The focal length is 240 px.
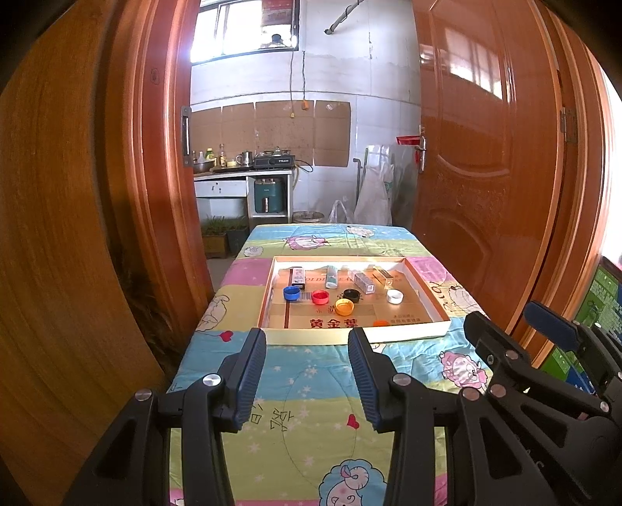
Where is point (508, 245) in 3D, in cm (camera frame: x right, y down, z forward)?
(60.9, -8.3, 53.6)

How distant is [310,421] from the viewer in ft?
0.760

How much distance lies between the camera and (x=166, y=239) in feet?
0.955

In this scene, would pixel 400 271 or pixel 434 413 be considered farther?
pixel 400 271

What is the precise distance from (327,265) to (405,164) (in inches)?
63.64

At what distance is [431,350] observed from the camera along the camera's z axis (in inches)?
12.37

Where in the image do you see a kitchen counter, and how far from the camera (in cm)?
(241, 175), 165.0 cm

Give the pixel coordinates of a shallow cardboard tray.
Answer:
(434, 304)

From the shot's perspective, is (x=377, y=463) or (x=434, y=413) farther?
(x=377, y=463)

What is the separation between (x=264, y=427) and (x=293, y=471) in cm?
6.1

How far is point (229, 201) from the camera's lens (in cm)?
202.7

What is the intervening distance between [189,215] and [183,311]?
151 millimetres

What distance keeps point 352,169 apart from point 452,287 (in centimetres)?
194.3

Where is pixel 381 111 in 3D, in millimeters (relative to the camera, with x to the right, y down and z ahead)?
(697, -1538, 1839)

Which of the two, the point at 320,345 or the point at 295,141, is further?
the point at 295,141

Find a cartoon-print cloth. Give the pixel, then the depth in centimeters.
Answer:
(311, 409), 24.6 centimeters

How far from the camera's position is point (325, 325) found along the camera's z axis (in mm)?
370

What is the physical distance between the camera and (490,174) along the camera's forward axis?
574 millimetres

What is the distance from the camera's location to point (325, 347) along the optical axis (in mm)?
333

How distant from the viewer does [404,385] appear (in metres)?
0.071
